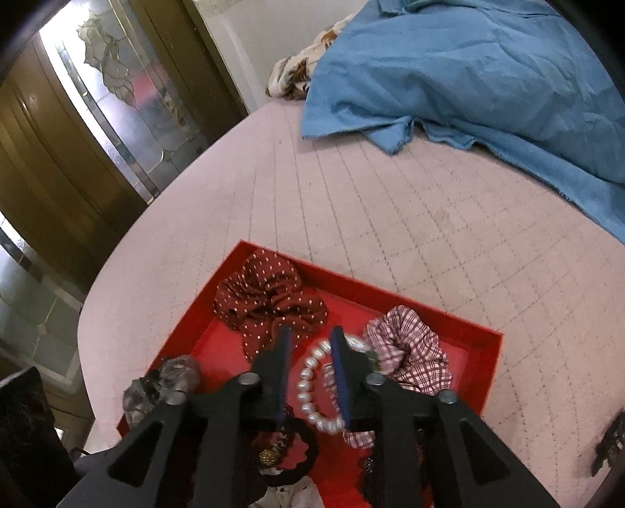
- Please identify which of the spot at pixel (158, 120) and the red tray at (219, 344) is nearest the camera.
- The red tray at (219, 344), it seems.
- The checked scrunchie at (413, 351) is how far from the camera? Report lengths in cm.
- It's 13.1 centimetres away.
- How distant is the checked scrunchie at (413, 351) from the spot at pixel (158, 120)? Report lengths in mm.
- approx 981 millimetres
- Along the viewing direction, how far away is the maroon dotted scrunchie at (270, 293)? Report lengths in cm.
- Roughly 18.7 centimetres from the viewpoint.
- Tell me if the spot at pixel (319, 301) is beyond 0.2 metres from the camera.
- No
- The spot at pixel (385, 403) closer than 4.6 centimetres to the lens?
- No
